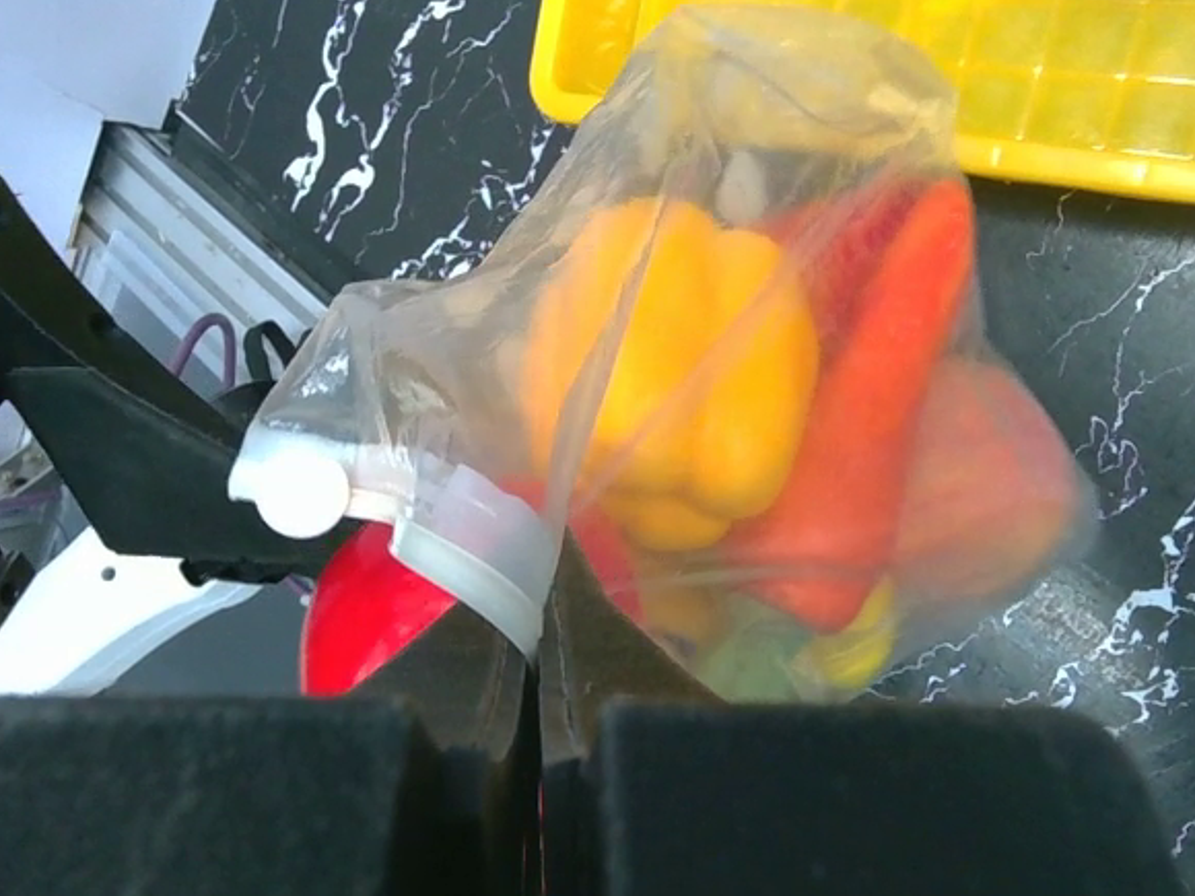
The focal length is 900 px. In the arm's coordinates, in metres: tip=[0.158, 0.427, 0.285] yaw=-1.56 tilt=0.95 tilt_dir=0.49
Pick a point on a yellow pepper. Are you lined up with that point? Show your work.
Yellow pepper: pixel (697, 435)
Going straight down, the gripper lands at: (877, 434)
Gap right in the image ~ 0.015 m (measured in the arm's xy plane; from this camera angle, the point appears left of the landing spot)
Gap up in the image ~ 0.016 m
Image right, in the arm's axes = (cos(yaw), sin(yaw)) = (cos(-1.56), sin(-1.56)) = (0.011, -1.000)
Image up, in the arm's axes = (-sin(yaw), cos(yaw)) = (1.000, 0.011)
Move = gap right * image right + gap up * image up = 0.015 * (0.011, -1.000) + 0.016 * (1.000, 0.011) = (0.016, -0.015) m
Goal = tip + move = (0.158, 0.427) + (0.016, -0.015) = (0.174, 0.412) m
Length of the move = sqrt(0.016**2 + (-0.015)**2) = 0.022 m
Lined up (within 0.02 m)? 0.022 >= 0.02, so no
